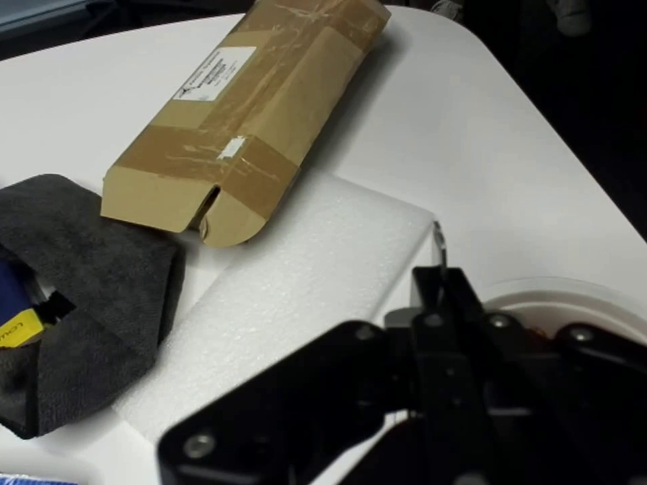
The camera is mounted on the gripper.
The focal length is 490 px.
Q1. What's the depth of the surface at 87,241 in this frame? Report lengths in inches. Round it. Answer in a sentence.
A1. Along the camera's viewing axis, the surface at 87,241 is 14 in out.

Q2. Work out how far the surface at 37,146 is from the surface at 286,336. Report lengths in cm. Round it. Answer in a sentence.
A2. The estimated distance from the surface at 286,336 to the surface at 37,146 is 37 cm.

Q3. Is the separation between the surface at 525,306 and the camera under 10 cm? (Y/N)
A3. N.

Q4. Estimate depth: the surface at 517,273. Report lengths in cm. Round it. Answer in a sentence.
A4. The camera sees the surface at 517,273 at a depth of 33 cm.

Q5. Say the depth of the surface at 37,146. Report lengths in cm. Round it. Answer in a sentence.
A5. From the lens, the surface at 37,146 is about 52 cm away.

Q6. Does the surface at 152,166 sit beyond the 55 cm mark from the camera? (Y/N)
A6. N.

